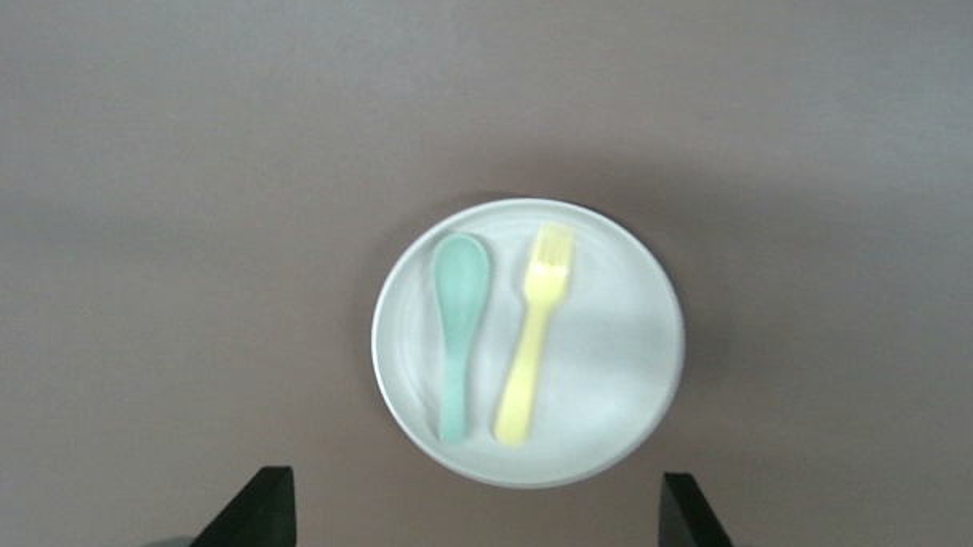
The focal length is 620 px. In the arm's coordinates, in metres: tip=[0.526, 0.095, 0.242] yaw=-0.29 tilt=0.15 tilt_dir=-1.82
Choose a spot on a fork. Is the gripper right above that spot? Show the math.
Fork: at (546, 282)
Spot straight below the gripper: (498, 276)
Gap right in the picture ~ 0.031 m
Gap up in the picture ~ -0.002 m
Picture right, in the arm's axes = (cos(yaw), sin(yaw)) = (cos(-0.29), sin(-0.29)) = (0.958, -0.286)
Picture up, in the arm's axes = (-sin(yaw), cos(yaw)) = (0.286, 0.958)
Move = gap right * picture right + gap up * picture up = 0.031 * (0.958, -0.286) + (-0.002) * (0.286, 0.958) = (0.029, -0.011) m
Goal = tip + move = (0.526, 0.095) + (0.029, -0.011) = (0.555, 0.084) m
Length of the move = sqrt(0.029**2 + (-0.011)**2) = 0.031 m
Lined up (within 0.02 m)? 0.031 >= 0.02, so no
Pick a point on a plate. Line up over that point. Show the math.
Plate: at (613, 346)
Spot straight below the gripper: (498, 276)
Gap right in the picture ~ 0.077 m
Gap up in the picture ~ -0.050 m
Picture right, in the arm's axes = (cos(yaw), sin(yaw)) = (cos(-0.29), sin(-0.29)) = (0.958, -0.286)
Picture up, in the arm's axes = (-sin(yaw), cos(yaw)) = (0.286, 0.958)
Move = gap right * picture right + gap up * picture up = 0.077 * (0.958, -0.286) + (-0.050) * (0.286, 0.958) = (0.059, -0.070) m
Goal = tip + move = (0.526, 0.095) + (0.059, -0.070) = (0.585, 0.025) m
Length of the move = sqrt(0.059**2 + (-0.070)**2) = 0.092 m
Lined up already (within 0.02 m)? 0.092 >= 0.02, so no
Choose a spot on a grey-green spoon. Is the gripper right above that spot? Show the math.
Grey-green spoon: at (460, 258)
Spot straight below the gripper: (498, 276)
Gap right in the picture ~ -0.024 m
Gap up in the picture ~ 0.016 m
Picture right, in the arm's axes = (cos(yaw), sin(yaw)) = (cos(-0.29), sin(-0.29)) = (0.958, -0.286)
Picture up, in the arm's axes = (-sin(yaw), cos(yaw)) = (0.286, 0.958)
Move = gap right * picture right + gap up * picture up = -0.024 * (0.958, -0.286) + 0.016 * (0.286, 0.958) = (-0.018, 0.022) m
Goal = tip + move = (0.526, 0.095) + (-0.018, 0.022) = (0.508, 0.117) m
Length of the move = sqrt((-0.018)**2 + 0.022**2) = 0.028 m
Lined up (within 0.02 m)? 0.028 >= 0.02, so no
